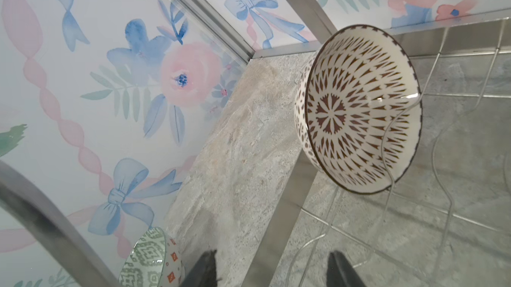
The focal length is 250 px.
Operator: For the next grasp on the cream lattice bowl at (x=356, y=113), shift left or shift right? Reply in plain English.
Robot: I'd say right.
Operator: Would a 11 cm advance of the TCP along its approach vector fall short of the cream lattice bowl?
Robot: Yep
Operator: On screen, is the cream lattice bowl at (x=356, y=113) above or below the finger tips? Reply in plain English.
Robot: The cream lattice bowl at (x=356, y=113) appears above the finger tips in the camera image.
